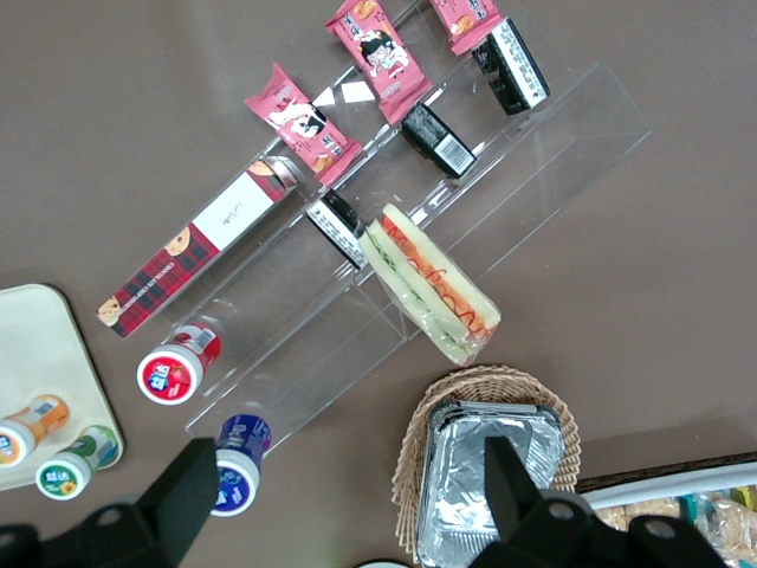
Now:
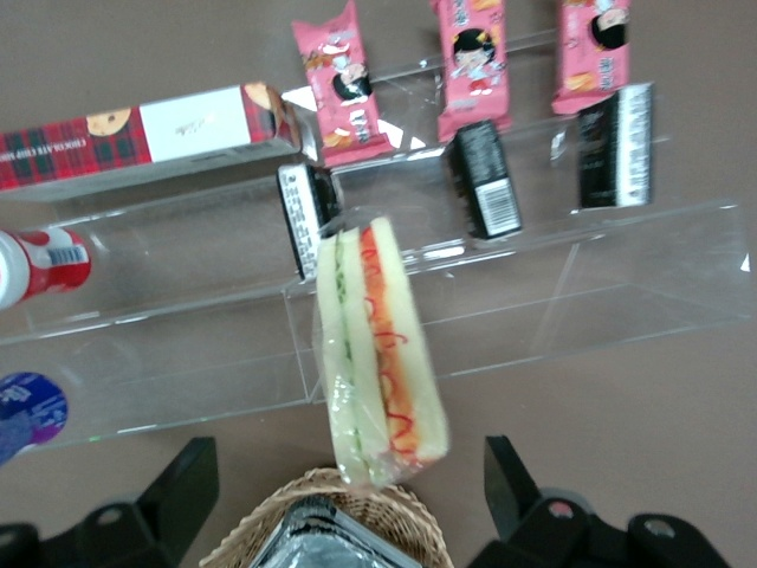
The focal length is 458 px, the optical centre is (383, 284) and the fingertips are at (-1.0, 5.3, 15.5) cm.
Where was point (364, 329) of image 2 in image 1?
[418, 278]
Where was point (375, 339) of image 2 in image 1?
[427, 280]
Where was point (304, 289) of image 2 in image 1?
[364, 274]
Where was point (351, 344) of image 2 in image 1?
[416, 290]
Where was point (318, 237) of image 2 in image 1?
[355, 238]
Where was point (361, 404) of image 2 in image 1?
[441, 318]
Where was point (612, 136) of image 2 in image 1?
[502, 65]
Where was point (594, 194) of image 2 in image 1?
[512, 106]
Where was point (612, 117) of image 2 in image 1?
[495, 52]
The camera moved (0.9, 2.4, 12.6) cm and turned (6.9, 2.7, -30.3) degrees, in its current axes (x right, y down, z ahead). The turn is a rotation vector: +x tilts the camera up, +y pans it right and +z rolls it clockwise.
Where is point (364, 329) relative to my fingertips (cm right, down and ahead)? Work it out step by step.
In image 1: (418, 278)
Lens distortion: small, but the shift is too small to rely on once the turn is undone
Depth by eye ≈ 23.5 cm
Right of the camera = (x − centre x) × depth ÷ focal length = (364 − 383) × 23.5 ÷ 458 = -1.0 cm
Down from the camera = (y − centre y) × depth ÷ focal length = (329 − 284) × 23.5 ÷ 458 = 2.3 cm
Offset = (right, down, depth) − fingertips = (-1.0, 2.3, 23.5) − (-1.0, 5.3, 15.5) = (0.0, -3.0, 8.0) cm
Between the fingers? no
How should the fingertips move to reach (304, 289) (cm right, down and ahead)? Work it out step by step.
In image 1: (364, 274)
Lens distortion: small
Without the rotation = (364, 274) rotated by (-6.9, -2.7, 30.3) degrees = (337, 313)
Disparity in x = 337 − 304 = 33 px
Pixels from centre = 337 − 383 = -46 px
Depth = (focal length × move right − pixels from centre × move ahead) ÷ disparity = (458 × 0.9 − (-46) × 12.6) ÷ 33 = (412.2 − (-579.6)) ÷ 33 = 991.8 ÷ 33 = 30.1 cm
Right of the camera = (x − centre x) × depth ÷ focal length = (304 − 383) × 30.1 ÷ 458 = -5.2 cm
Down from the camera = (y − centre y) × depth ÷ focal length = (289 − 284) × 30.1 ÷ 458 = 0.3 cm
Offset = (right, down, depth) − fingertips = (-5.2, 0.3, 30.1) − (-1.0, 5.3, 15.5) = (-4.2, -5.0, 14.6) cm
Between the fingers? no
